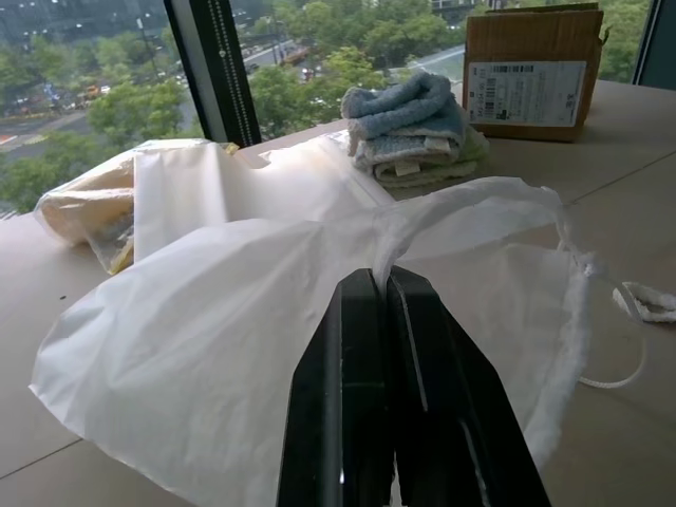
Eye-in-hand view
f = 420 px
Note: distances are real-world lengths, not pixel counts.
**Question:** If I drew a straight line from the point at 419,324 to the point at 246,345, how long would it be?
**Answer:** approximately 2.9 in

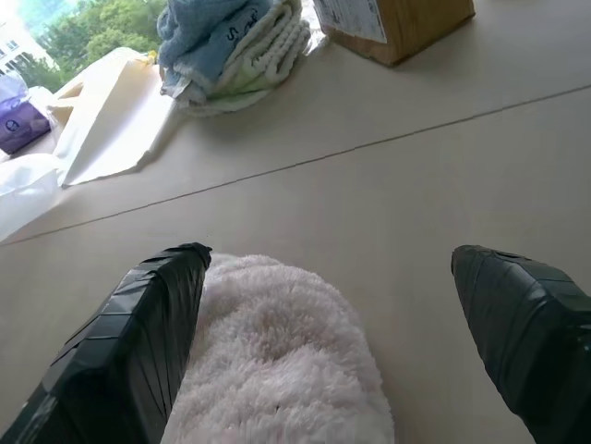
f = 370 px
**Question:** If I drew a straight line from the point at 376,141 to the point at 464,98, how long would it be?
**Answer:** approximately 2.3 in

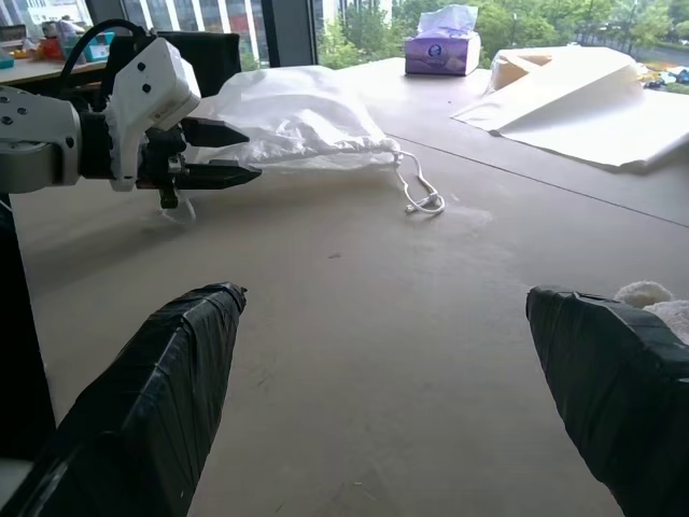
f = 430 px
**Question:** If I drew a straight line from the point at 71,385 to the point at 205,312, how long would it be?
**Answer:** approximately 7.4 in

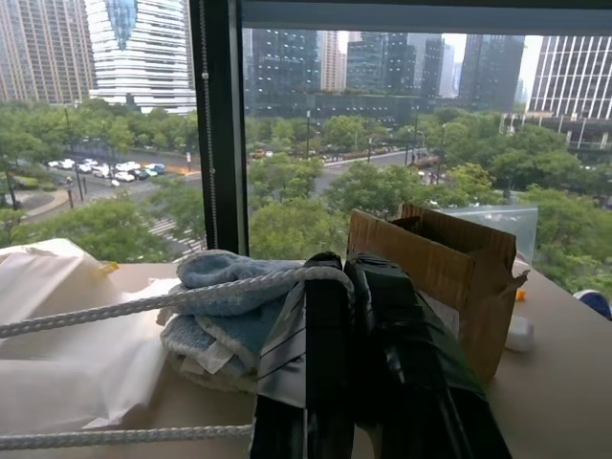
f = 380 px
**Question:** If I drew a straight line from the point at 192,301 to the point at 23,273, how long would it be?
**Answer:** approximately 12.9 in

